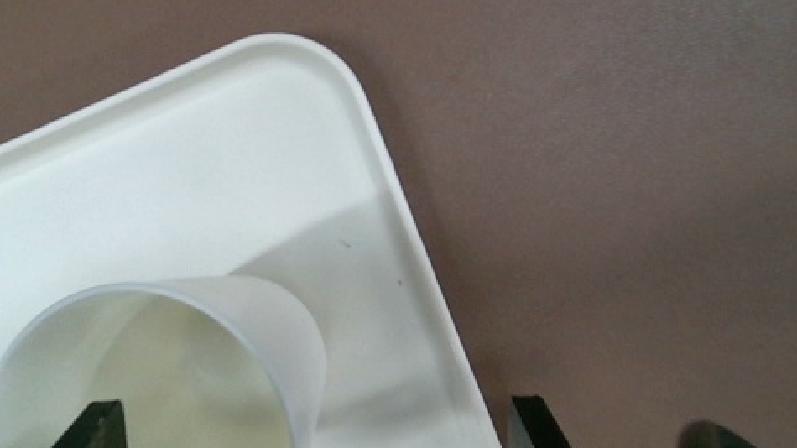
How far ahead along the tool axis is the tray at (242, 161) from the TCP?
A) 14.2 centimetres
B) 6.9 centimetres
B
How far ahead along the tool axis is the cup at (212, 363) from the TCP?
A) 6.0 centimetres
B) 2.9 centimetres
A
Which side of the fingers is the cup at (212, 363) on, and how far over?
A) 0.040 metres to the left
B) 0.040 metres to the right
A
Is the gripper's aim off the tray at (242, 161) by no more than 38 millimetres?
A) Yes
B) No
B
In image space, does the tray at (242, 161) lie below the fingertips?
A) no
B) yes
A
